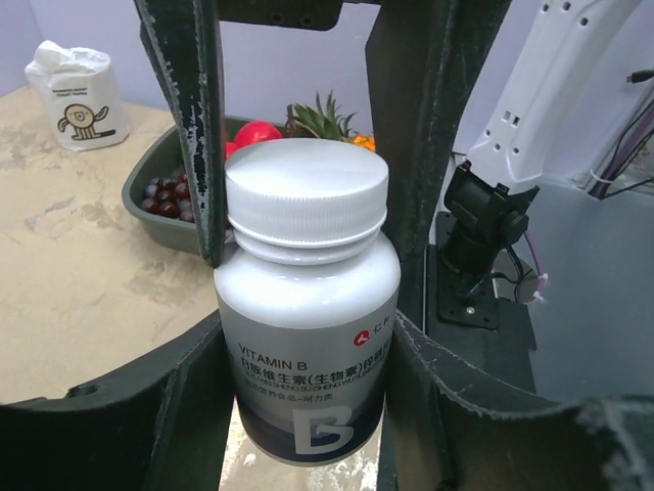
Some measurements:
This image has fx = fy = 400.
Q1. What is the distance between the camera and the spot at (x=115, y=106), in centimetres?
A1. ~59.4 centimetres.

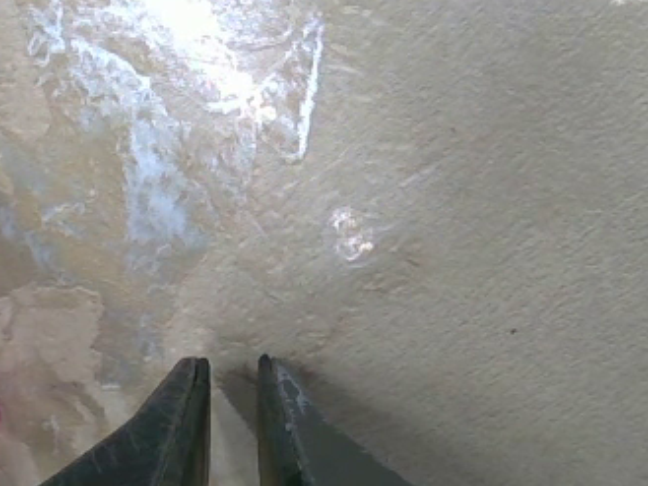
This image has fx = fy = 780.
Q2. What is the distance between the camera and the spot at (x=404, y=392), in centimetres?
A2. ~14.3 centimetres.

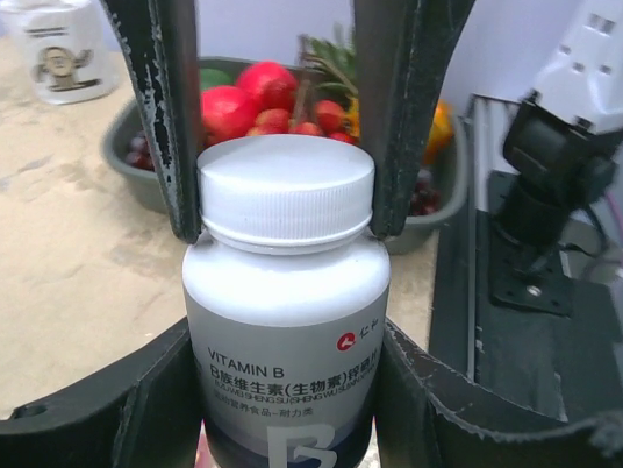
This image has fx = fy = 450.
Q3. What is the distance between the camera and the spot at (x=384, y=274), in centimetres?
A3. ~10.4 centimetres.

